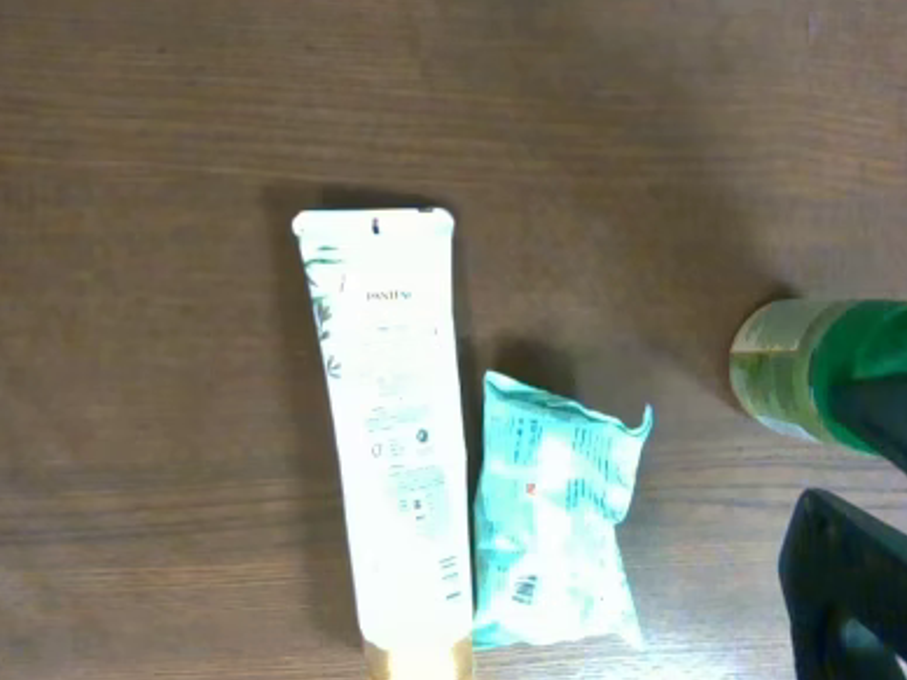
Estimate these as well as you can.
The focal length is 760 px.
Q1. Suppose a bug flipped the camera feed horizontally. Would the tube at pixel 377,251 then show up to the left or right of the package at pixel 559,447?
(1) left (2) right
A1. 2

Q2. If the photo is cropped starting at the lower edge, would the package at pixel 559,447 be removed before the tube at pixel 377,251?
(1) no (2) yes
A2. 2

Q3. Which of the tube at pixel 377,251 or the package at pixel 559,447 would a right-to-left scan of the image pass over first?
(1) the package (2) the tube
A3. 1

